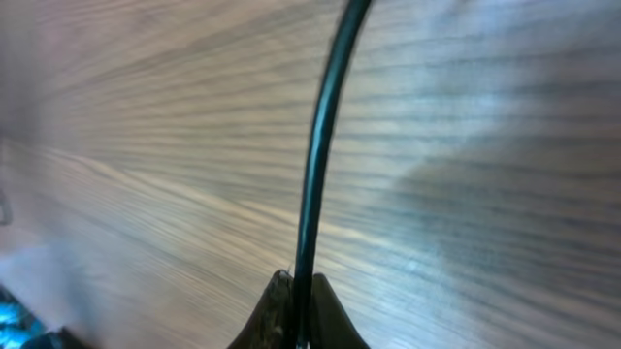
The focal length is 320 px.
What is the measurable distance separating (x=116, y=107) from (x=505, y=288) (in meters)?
0.293

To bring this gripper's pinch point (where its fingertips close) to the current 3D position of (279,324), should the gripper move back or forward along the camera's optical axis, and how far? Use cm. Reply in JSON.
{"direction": "back", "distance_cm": 3.2}

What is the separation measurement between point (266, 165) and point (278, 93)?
4.4 cm

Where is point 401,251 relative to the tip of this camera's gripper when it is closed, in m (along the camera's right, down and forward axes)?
(0.047, 0.005, 0.063)

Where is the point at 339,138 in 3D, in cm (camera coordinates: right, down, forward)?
(1.6, -1.7, 15.8)

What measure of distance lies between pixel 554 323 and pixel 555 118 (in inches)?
3.34

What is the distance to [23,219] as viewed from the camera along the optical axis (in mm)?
512

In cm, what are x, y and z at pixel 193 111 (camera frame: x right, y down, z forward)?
(-7.6, -4.1, 21.0)

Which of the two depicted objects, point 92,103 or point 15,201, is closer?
point 92,103

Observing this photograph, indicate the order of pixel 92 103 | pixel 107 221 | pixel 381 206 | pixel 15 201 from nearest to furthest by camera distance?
pixel 381 206, pixel 92 103, pixel 107 221, pixel 15 201

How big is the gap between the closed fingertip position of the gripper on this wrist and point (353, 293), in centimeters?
9.8

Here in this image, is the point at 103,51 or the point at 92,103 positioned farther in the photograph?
the point at 92,103

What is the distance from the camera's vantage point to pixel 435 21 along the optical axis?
120 mm

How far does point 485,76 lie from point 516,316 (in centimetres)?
10.4

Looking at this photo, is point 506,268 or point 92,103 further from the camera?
point 92,103

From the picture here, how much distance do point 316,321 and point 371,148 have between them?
100 mm

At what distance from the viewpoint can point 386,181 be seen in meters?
0.151

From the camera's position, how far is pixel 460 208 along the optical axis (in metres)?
0.136

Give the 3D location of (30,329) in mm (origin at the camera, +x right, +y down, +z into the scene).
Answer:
(-611, 345, 690)

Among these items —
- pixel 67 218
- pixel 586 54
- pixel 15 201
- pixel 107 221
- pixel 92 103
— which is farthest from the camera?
pixel 15 201

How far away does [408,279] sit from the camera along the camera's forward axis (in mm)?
160

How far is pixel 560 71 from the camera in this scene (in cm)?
10.5

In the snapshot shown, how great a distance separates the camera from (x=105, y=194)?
32.1 cm

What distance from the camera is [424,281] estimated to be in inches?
6.12

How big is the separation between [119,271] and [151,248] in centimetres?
9.9

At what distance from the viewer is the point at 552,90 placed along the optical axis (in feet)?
0.353

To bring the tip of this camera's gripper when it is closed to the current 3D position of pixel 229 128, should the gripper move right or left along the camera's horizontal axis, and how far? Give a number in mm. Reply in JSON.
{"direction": "left", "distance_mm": 49}
